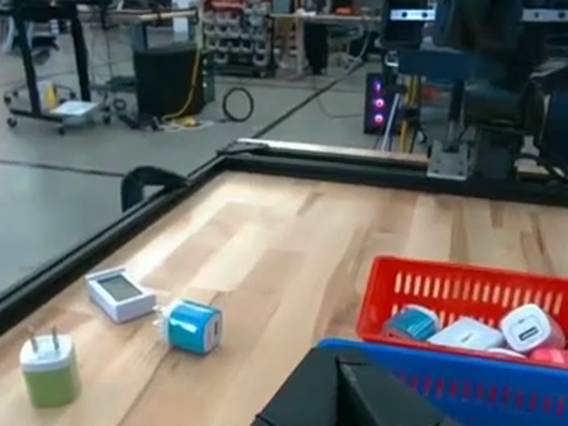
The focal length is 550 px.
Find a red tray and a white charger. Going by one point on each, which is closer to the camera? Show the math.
Red tray: pixel (457, 289), depth ≈ 39.8 cm
White charger: pixel (533, 332), depth ≈ 35.4 cm
Depths: 35.4 < 39.8
Answer: white charger
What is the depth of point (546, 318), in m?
0.356
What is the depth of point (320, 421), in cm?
7.2
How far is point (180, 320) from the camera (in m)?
0.386
